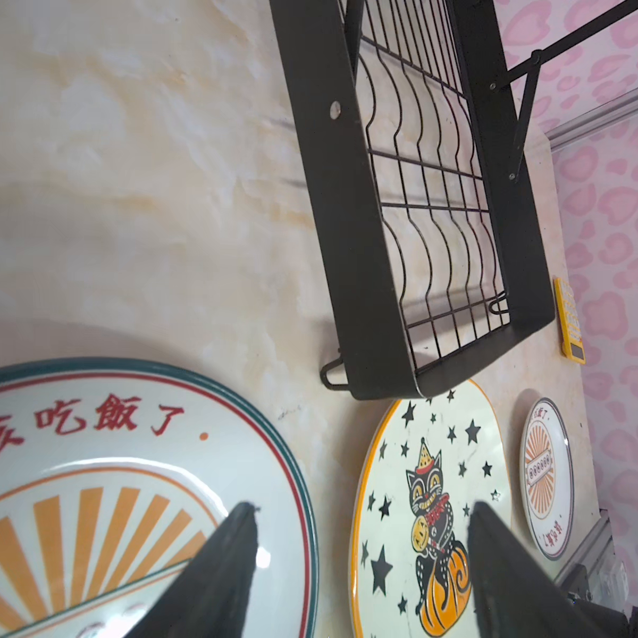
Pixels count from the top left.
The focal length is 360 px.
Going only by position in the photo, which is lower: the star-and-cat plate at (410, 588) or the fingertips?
the star-and-cat plate at (410, 588)
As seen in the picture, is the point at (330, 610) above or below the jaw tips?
below
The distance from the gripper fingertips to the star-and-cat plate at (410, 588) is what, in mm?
213
